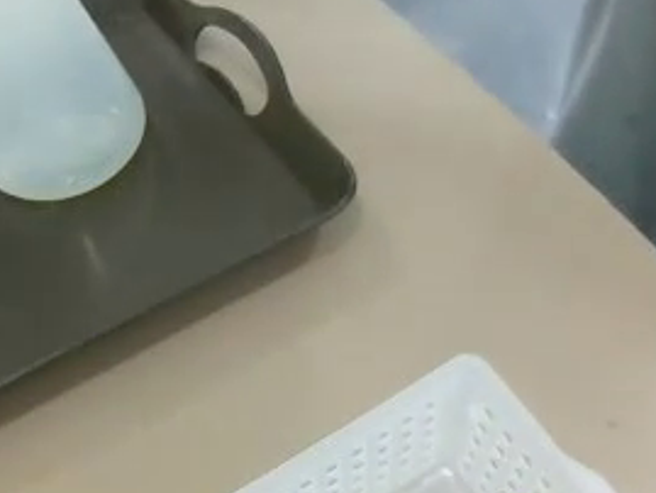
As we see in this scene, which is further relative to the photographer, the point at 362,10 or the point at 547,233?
the point at 362,10

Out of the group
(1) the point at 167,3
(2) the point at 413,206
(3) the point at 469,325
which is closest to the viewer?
(3) the point at 469,325

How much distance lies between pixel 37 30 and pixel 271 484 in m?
0.25

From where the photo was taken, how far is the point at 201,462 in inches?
15.57

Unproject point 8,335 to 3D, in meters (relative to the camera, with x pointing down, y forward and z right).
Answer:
(0.045, 0.434, -0.164)

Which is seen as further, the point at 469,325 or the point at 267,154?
the point at 267,154

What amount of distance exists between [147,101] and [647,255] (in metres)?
0.31

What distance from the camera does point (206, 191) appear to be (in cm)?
49.0

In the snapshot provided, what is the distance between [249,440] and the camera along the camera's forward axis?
40.2 centimetres

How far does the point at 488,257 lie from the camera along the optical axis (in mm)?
464

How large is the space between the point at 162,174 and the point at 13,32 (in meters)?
0.12

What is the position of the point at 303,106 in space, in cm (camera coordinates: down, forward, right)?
(-8.5, 53.3, -1.4)

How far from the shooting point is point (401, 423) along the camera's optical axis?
1.123 ft

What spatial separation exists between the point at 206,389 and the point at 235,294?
5.6 cm

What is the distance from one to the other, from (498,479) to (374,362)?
9.4 cm

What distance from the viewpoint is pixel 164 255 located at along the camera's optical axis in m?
0.46

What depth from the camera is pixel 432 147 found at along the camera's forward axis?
1.675 feet

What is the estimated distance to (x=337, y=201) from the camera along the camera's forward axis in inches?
17.92

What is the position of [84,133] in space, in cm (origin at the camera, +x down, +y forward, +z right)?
(-6.3, 46.3, -13.0)

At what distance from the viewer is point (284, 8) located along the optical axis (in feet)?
1.93

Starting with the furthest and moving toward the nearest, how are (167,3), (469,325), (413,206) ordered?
1. (167,3)
2. (413,206)
3. (469,325)

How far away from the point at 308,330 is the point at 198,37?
22.9 centimetres
